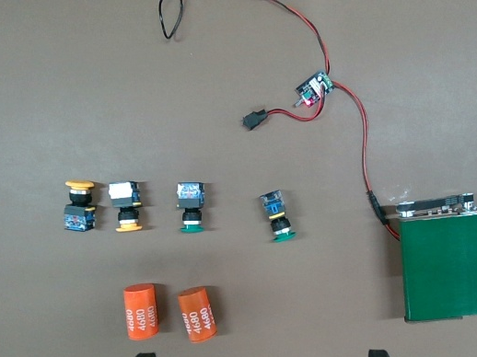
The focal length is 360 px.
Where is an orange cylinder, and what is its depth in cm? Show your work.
Position in the image: (140, 308)
Edge pixels: (138, 285), (144, 339)
Size in the image = √((144 − 138)² + (339 − 285)²) = 54 px
Physical size ≈ 8.7 cm
Distance = focal length × physical size / size in the image = 360 × 8.7 / 54 = 58.0 cm
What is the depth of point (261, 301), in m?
0.598
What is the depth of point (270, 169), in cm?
57.0
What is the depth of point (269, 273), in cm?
59.2
